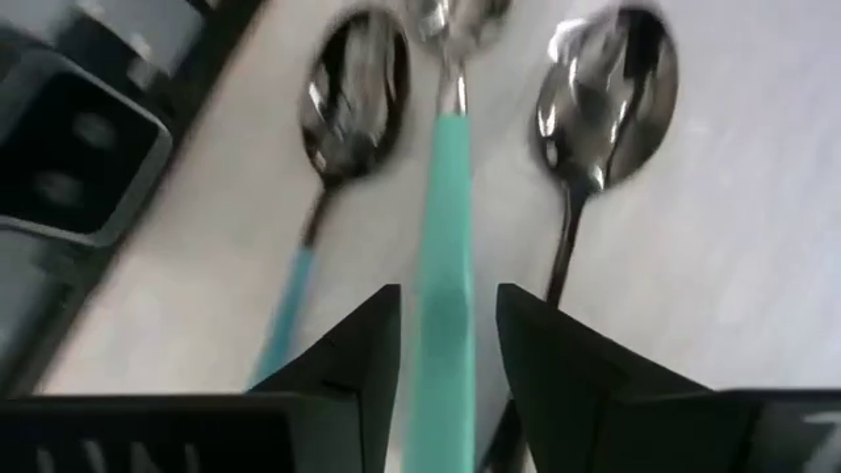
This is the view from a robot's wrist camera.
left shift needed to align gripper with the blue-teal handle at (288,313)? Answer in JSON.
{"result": true}
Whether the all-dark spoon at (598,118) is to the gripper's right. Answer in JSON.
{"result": true}
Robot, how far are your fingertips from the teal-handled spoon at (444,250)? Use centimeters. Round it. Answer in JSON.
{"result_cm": 2}
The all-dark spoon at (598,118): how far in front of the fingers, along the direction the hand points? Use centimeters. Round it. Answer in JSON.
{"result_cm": 3}
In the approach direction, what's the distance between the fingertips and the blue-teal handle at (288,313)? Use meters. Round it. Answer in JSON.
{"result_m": 0.01}
